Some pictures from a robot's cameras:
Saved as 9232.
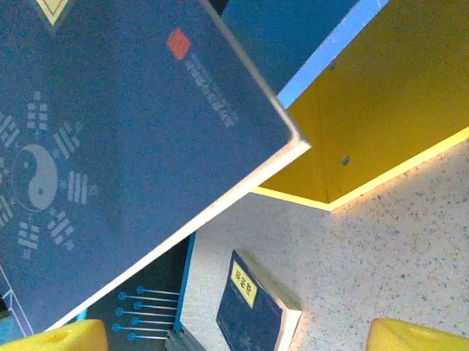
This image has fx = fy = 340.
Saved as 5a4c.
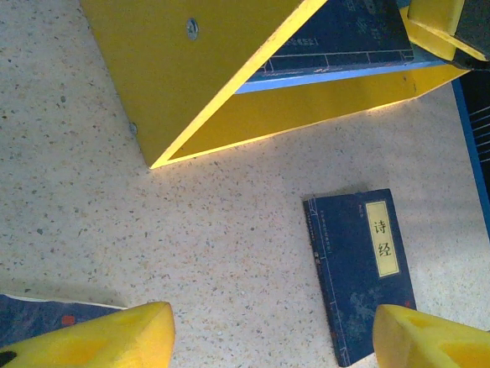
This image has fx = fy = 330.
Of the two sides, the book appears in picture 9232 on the left.
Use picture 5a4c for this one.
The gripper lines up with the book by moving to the right.
